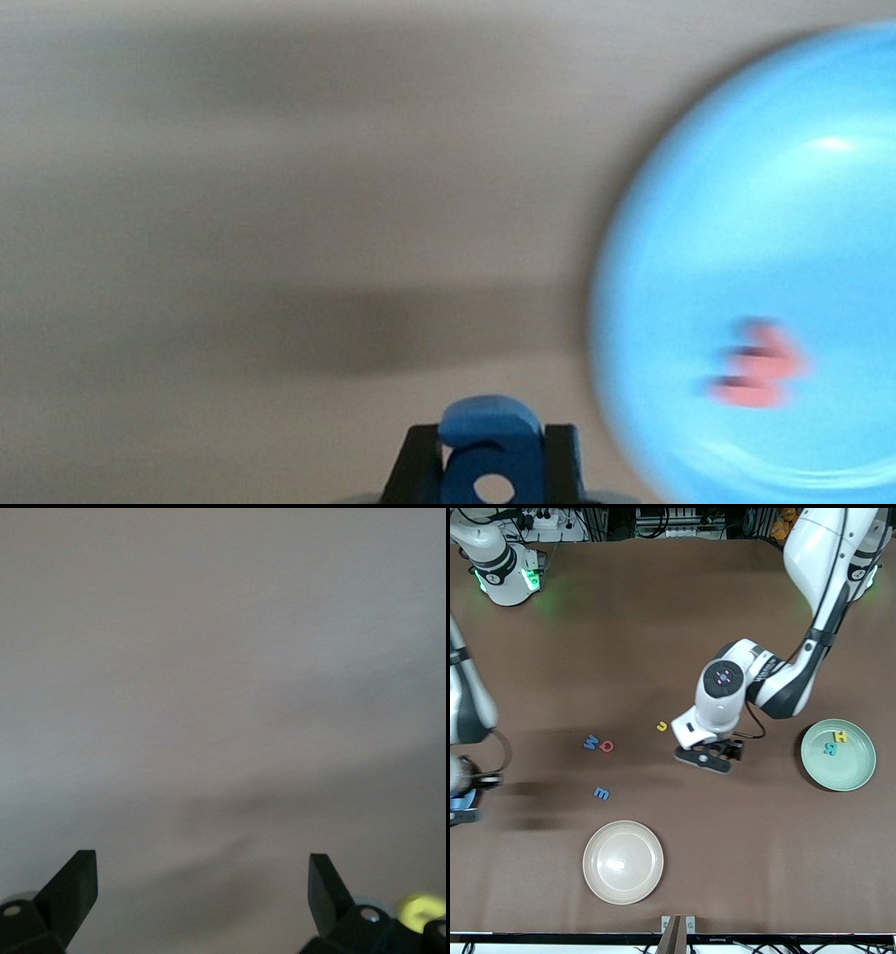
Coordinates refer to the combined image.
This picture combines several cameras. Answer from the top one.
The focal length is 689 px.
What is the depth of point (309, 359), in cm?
24.9
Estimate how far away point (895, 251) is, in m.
0.251
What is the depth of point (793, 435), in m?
0.265
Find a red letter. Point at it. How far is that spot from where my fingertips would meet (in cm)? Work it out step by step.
Where the fingertips would meet: at (492, 458), depth ≈ 16.4 cm
Red letter: at (754, 366), depth ≈ 25.3 cm
Ahead = object depth − fingertip depth = 25.3 − 16.4 = 8.9 cm
Right of the fingertips ≈ 9.1 cm
Down from the fingertips ≈ -0.2 cm
Total distance = √(ahead² + right² + down²) = √(8.9² + 9.1² + (-0.2)²) = 12.7 cm
